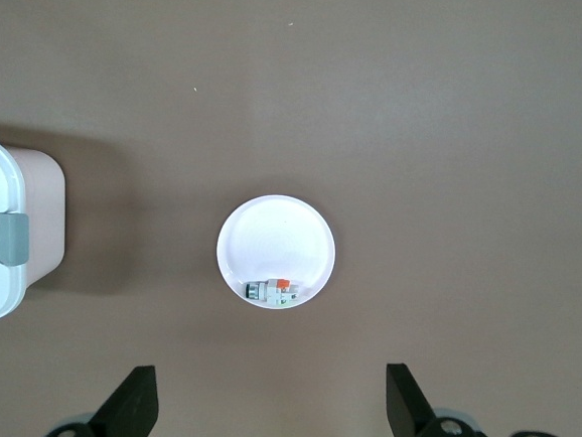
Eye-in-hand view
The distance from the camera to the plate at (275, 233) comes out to 61.7 centimeters.
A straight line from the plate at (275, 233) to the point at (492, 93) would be 38.6 centimeters long.
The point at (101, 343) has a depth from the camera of 66.9 centimeters.
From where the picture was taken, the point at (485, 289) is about 62.4 centimeters away.
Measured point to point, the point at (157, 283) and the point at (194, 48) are 37.1 centimeters apart.
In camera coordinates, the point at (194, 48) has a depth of 57.6 centimeters.
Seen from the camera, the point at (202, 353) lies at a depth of 66.5 centimeters.
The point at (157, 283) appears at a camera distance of 64.5 centimeters.
